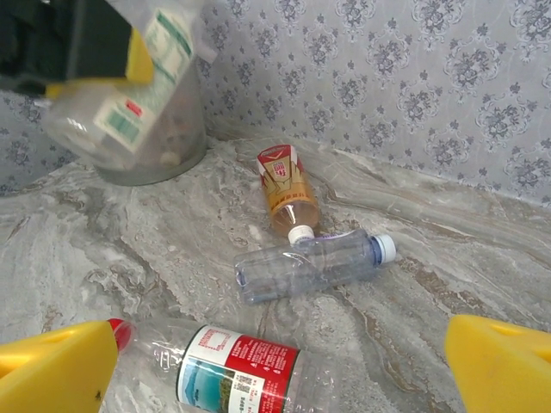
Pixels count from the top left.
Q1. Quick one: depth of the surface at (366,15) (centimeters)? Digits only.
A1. 48.8

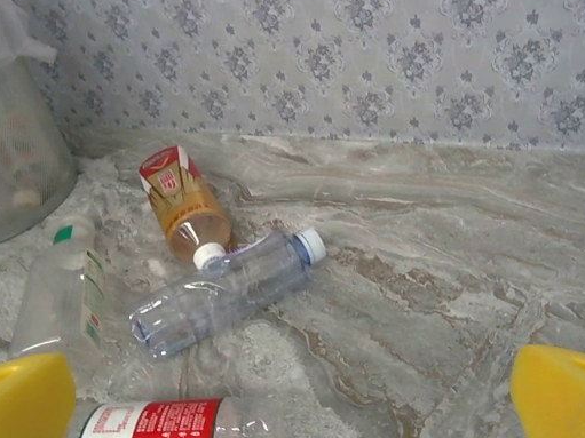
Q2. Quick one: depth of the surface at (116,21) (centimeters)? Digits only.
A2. 61.1

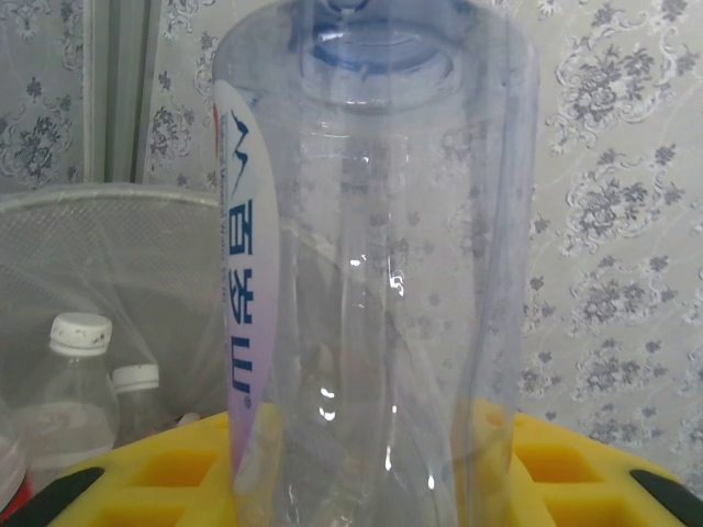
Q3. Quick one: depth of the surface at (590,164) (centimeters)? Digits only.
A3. 29.5

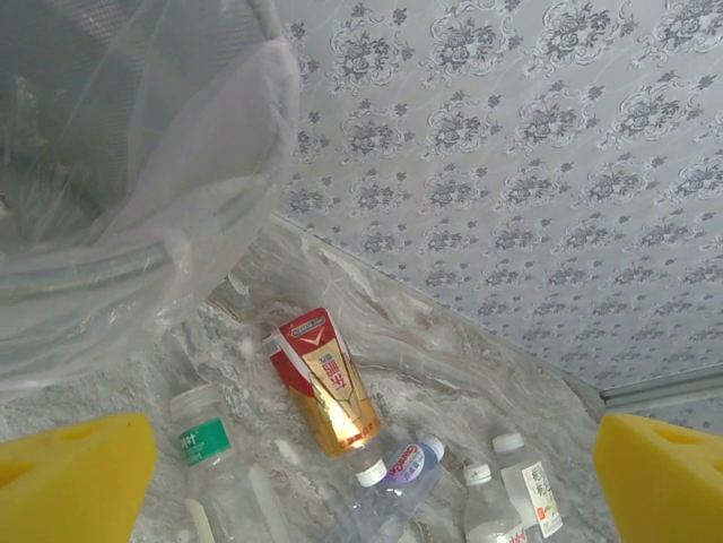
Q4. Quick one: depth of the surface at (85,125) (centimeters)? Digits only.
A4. 33.5

